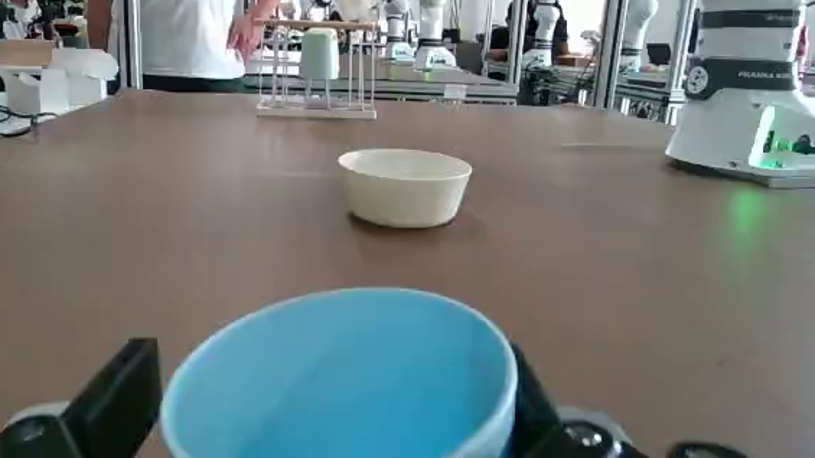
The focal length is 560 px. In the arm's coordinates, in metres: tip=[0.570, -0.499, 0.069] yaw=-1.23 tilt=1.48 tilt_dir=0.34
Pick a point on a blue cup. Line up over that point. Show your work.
Blue cup: pixel (341, 403)
Where the gripper would land: (326, 347)
Error right in the image ≈ 0.004 m
Error up in the image ≈ -0.006 m
Image right, in the arm's axes = (cos(yaw), sin(yaw)) = (cos(-1.23), sin(-1.23)) = (0.334, -0.942)
Image up, in the arm's axes = (-sin(yaw), cos(yaw)) = (0.942, 0.334)
Move = error right × image right + error up × image up = 0.004 × (0.334, -0.942) + (-0.006) × (0.942, 0.334) = (-0.004, -0.006) m
Goal = tip + move = (0.570, -0.499) + (-0.004, -0.006) = (0.566, -0.505) m
Length of the move = √((-0.004)² + (-0.006)²) = 0.007 m
Lined up before moving (within 0.02 m)? 0.007 < 0.02, so yes
